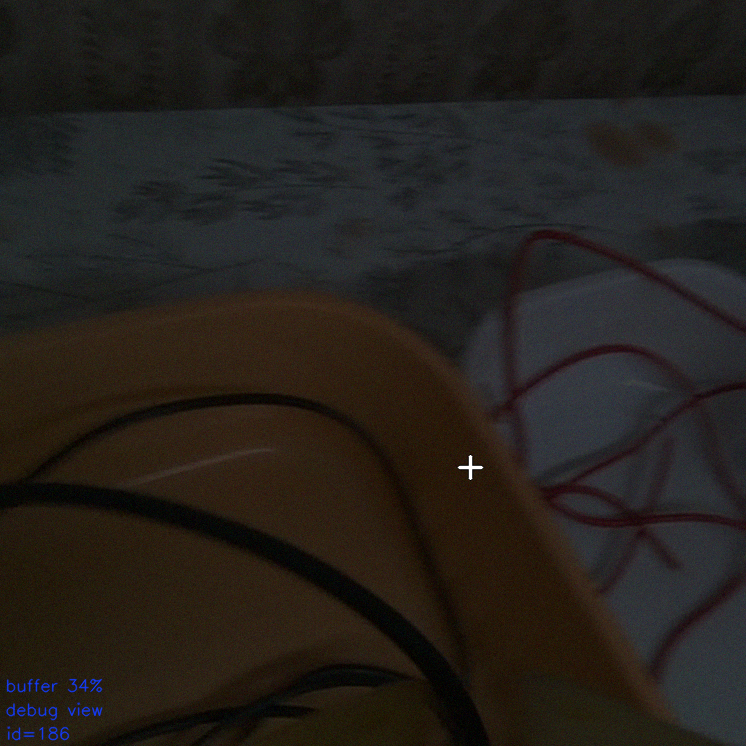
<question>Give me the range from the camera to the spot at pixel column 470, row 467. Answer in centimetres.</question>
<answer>19.8 centimetres.</answer>
